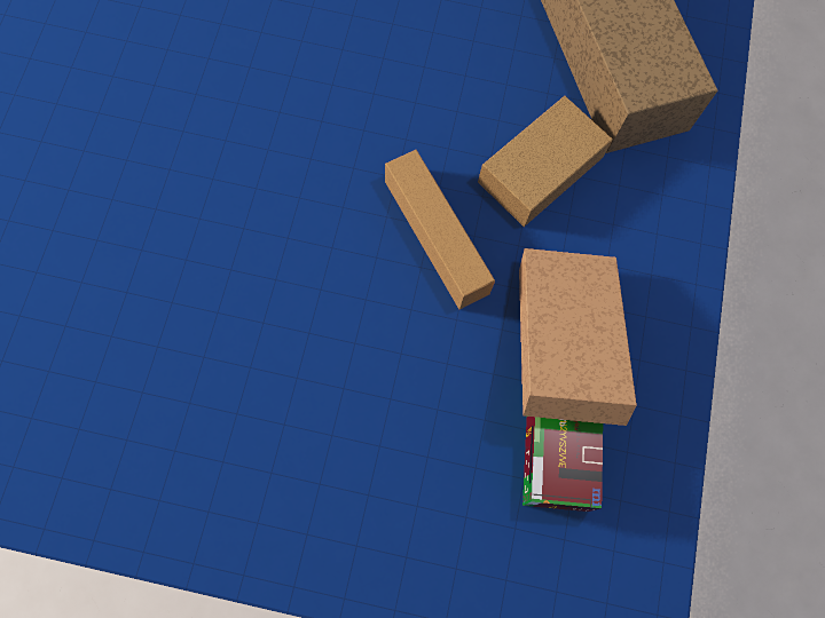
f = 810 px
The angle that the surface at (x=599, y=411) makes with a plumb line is 23°.
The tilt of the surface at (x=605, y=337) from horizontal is 23°.
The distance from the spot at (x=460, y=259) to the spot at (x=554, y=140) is 5 in.
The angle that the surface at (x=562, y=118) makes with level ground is 0°.
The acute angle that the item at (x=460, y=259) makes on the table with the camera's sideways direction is 62°.
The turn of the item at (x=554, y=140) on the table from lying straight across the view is 43°.
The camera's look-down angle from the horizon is 72°.
